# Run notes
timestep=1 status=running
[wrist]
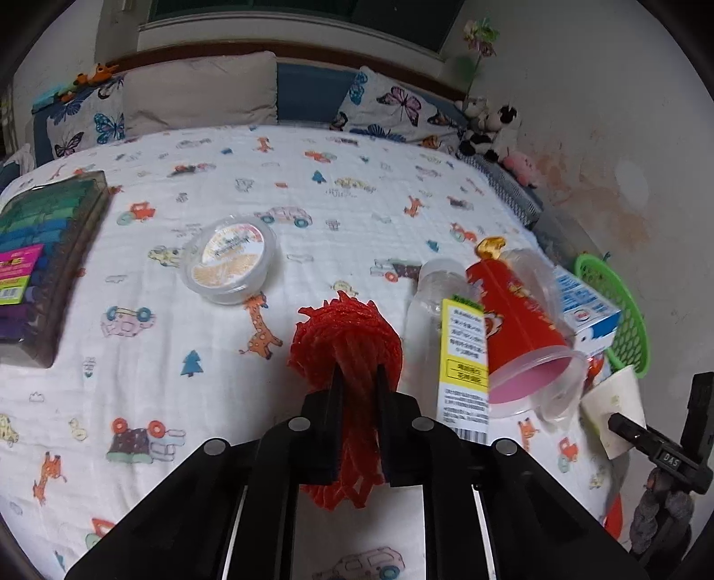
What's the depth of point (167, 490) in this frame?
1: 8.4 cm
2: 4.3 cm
2
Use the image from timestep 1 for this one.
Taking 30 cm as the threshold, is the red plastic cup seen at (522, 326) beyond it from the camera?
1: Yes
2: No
2
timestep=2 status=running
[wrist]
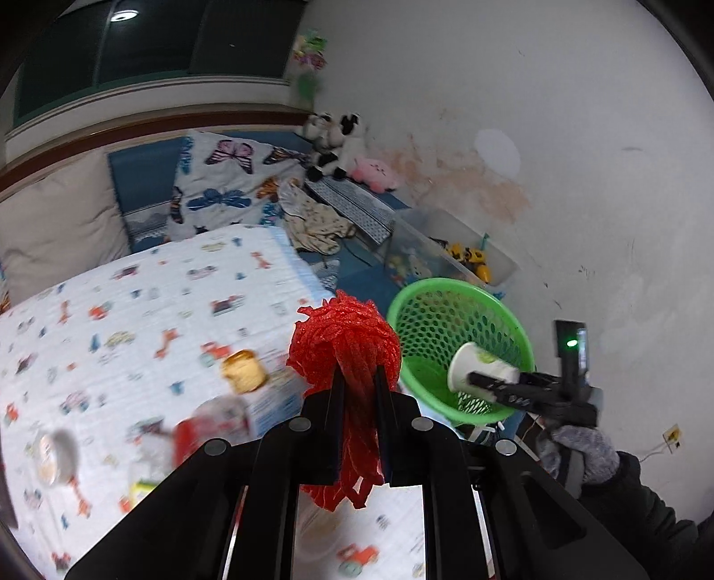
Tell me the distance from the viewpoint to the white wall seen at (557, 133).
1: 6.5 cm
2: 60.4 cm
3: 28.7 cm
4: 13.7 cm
2
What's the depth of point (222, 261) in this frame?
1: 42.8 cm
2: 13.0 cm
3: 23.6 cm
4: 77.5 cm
1
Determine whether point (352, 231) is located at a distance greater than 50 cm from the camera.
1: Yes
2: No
1
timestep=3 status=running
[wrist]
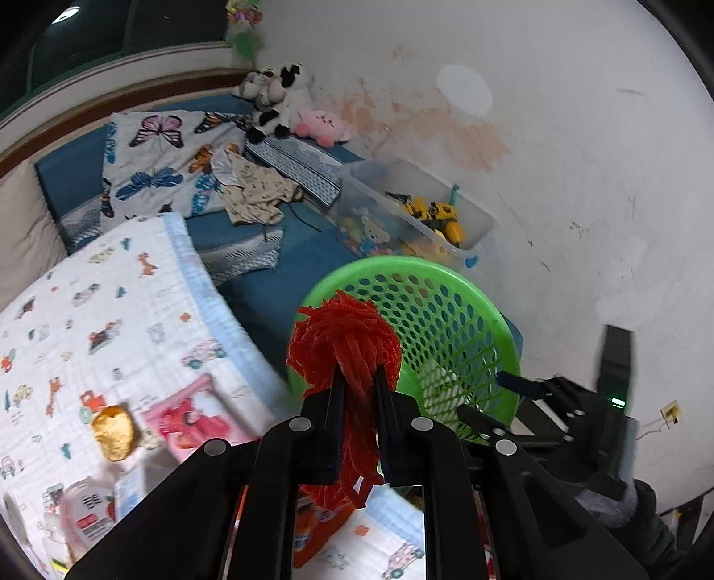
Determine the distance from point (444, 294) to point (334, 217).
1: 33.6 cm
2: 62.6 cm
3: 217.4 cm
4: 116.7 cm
2
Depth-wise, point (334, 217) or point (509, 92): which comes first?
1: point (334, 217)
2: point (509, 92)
2
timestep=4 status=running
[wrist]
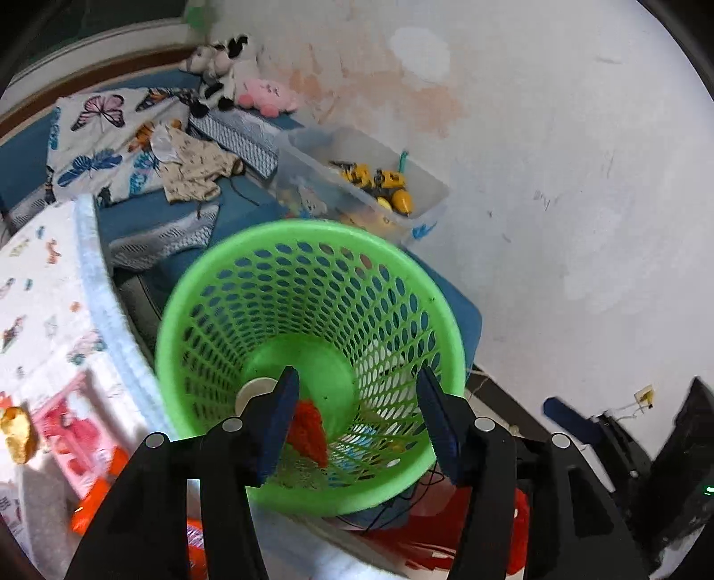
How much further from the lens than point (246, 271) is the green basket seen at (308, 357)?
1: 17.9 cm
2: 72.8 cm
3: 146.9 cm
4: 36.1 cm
1
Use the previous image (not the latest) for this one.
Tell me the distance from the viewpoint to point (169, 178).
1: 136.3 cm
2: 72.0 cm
2
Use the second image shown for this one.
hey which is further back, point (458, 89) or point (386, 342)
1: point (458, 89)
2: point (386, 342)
1
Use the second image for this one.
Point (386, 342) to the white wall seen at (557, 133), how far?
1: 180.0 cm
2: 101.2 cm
2
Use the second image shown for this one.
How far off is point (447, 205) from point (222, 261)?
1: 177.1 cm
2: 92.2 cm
2
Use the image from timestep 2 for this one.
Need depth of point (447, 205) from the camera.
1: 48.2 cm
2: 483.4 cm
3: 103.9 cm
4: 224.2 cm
3
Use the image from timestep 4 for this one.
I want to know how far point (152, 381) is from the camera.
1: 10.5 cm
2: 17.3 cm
2
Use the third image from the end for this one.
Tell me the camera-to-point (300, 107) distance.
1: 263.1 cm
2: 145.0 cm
2
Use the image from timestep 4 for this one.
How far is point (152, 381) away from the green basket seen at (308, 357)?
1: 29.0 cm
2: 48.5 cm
1
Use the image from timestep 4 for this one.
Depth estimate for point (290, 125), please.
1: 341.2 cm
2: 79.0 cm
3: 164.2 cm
2
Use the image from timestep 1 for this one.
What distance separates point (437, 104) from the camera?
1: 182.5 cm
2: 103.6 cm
2
